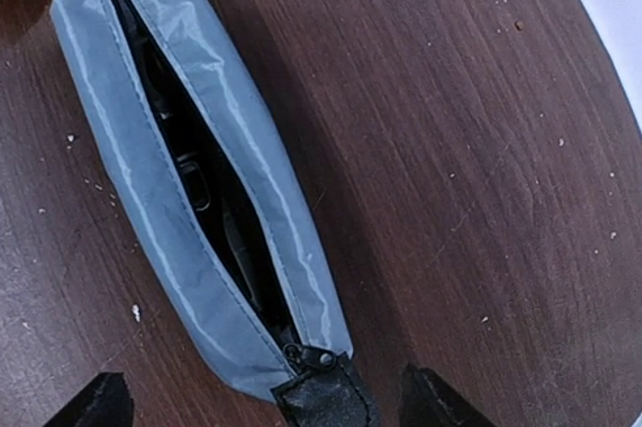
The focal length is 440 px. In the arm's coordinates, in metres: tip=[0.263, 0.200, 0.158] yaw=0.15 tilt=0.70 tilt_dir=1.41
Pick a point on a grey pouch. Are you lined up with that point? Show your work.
Grey pouch: pixel (256, 234)
Where the gripper would land if lowered straight down: (223, 350)
Gap right in the image ≈ 0.015 m
Gap up in the image ≈ 0.044 m
Image right, in the arm's axes = (cos(yaw), sin(yaw)) = (cos(0.15), sin(0.15)) = (0.989, 0.149)
Image up, in the arm's axes = (-sin(yaw), cos(yaw)) = (-0.149, 0.989)
Move = gap right * image right + gap up * image up = 0.015 * (0.989, 0.149) + 0.044 * (-0.149, 0.989) = (0.008, 0.046) m
Goal = tip + move = (0.263, 0.200) + (0.008, 0.046) = (0.271, 0.246) m
Distance to move = sqrt(0.008^2 + 0.046^2) = 0.047 m
Lined up (within 0.02 m)? 0.047 >= 0.02, so no
